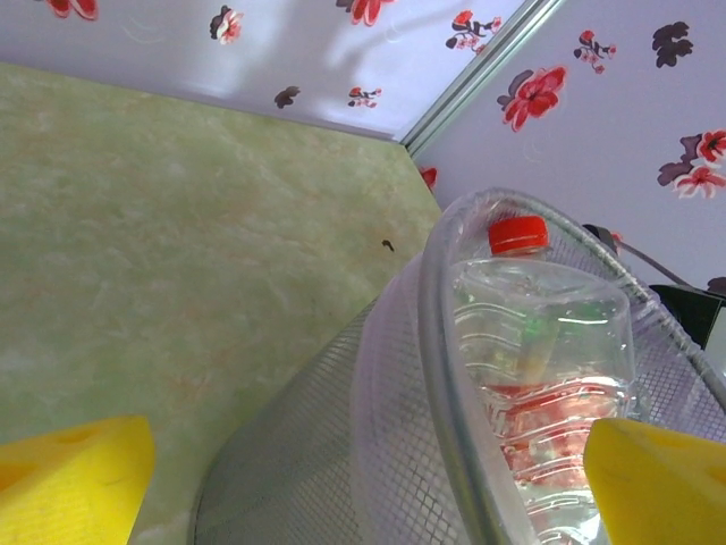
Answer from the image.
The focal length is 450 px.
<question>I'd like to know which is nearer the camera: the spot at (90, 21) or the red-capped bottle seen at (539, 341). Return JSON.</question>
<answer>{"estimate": "red-capped bottle seen at (539, 341)"}</answer>
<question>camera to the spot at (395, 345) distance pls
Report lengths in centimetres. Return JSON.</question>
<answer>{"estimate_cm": 16.6}</answer>
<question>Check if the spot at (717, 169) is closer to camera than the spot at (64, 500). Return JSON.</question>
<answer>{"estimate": false}</answer>
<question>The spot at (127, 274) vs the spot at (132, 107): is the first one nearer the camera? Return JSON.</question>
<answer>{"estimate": true}</answer>
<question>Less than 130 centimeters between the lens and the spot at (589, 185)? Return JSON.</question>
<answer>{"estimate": true}</answer>
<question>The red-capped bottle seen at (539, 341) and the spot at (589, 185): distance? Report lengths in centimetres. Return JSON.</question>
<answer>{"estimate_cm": 56.5}</answer>
